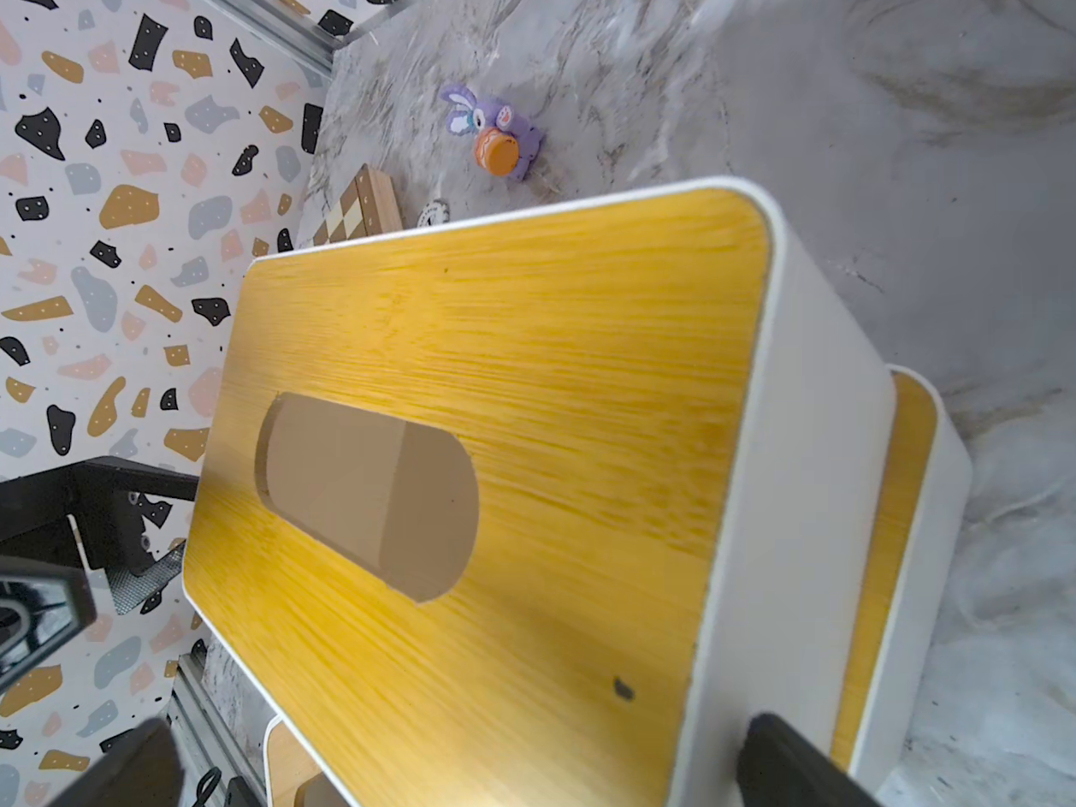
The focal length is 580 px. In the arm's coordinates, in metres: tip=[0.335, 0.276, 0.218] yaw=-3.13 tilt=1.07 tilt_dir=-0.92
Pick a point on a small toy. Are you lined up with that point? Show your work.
Small toy: pixel (510, 139)
Spot straight below the gripper: (496, 742)
Error right in the picture ≈ -0.127 m (measured parallel to the ground, though from here the point appears right of the landing spot)
Error up in the picture ≈ 0.300 m
Picture right, in the arm's axes = (cos(yaw), sin(yaw)) = (cos(-3.13), sin(-3.13)) = (-1.000, -0.012)
Picture up, in the arm's axes = (-sin(yaw), cos(yaw)) = (0.012, -1.000)
Move = error right × picture right + error up × picture up = -0.127 × (-1.000, -0.012) + 0.300 × (0.012, -1.000) = (0.131, -0.298) m
New position = tip + move = (0.335, 0.276) + (0.131, -0.298) = (0.466, -0.022) m
Distance to move = √(0.131² + (-0.298)²) = 0.326 m
Lined up (within 0.02 m)? 0.326 ≥ 0.02, so no
